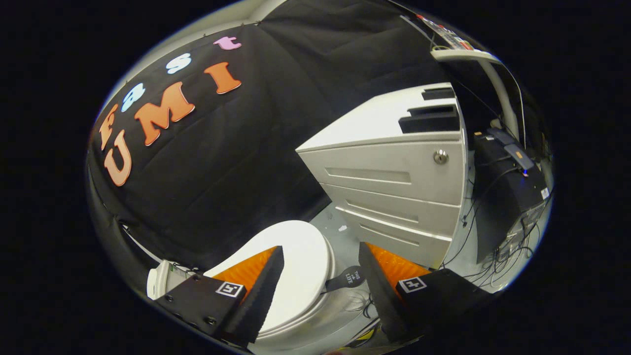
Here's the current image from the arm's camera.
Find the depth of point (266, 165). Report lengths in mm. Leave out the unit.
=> 1107
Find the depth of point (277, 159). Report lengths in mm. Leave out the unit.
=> 1139
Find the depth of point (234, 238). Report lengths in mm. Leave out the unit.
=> 1121
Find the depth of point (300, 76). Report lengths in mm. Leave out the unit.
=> 1003
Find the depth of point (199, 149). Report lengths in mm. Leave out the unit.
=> 787
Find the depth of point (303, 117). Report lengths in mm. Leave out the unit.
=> 1148
